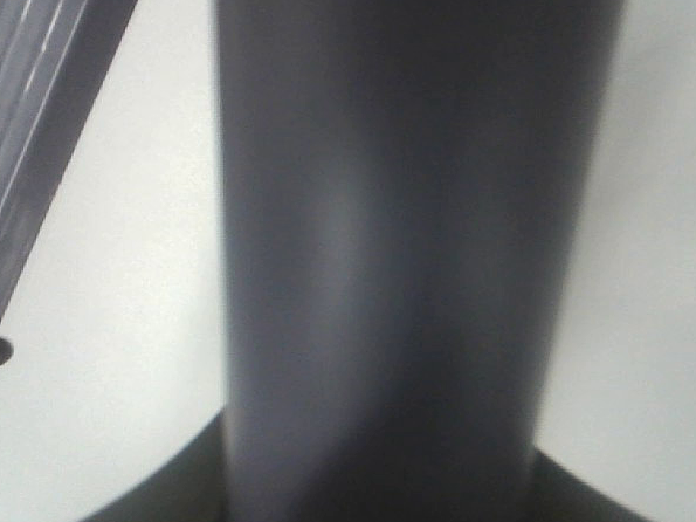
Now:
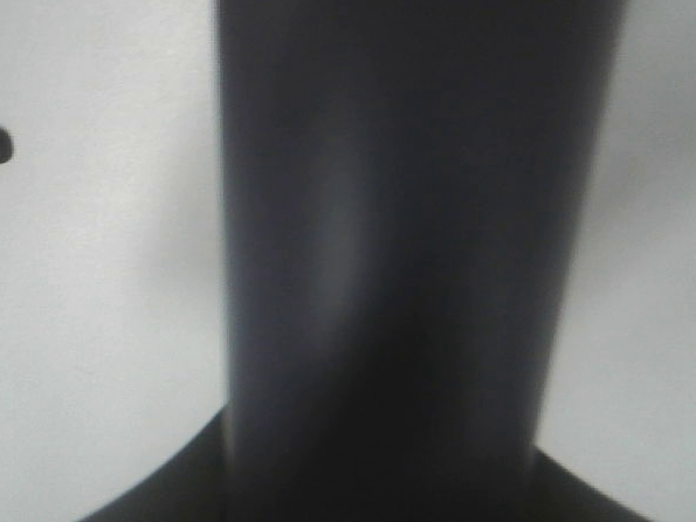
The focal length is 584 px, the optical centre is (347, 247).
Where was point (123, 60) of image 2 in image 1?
[43, 442]
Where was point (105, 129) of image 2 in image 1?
[32, 485]
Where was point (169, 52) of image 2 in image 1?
[74, 436]
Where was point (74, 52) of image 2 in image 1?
[11, 439]
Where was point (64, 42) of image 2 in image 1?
[5, 434]
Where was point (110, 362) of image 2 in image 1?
out of view
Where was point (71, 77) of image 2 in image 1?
[9, 454]
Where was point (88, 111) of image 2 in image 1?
[20, 474]
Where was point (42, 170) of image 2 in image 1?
out of view
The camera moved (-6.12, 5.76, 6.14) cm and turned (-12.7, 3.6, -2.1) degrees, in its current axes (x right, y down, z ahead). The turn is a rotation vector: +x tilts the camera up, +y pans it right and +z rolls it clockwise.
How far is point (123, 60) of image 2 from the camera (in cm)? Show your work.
In image 1: (43, 442)
Lens distortion: small
Without the rotation = (43, 442) rotated by (12.7, -3.6, 2.1) degrees = (5, 299)
Shift in y = 299 - 60 = 239 px
Pixels from centre = 299 - 247 = 52 px
Depth = (focal length * move down - pixels from centre * move ahead) / shift = (584 * 5.76 - 52 * 6.14) / 239 = (3363.84 - 319.28) / 239 = 3044.56 / 239 = 12.7 cm
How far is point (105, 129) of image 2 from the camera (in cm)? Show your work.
In image 1: (32, 485)
Lens distortion: small
Without the rotation = (32, 485) rotated by (12.7, -3.6, 2.1) degrees = (-2, 338)
Shift in y = 338 - 129 = 209 px
Pixels from centre = 338 - 247 = 91 px
Depth = (focal length * move down - pixels from centre * move ahead) / shift = (584 * 5.76 - 91 * 6.14) / 209 = (3363.84 - 558.74) / 209 = 2805.1 / 209 = 13.4 cm
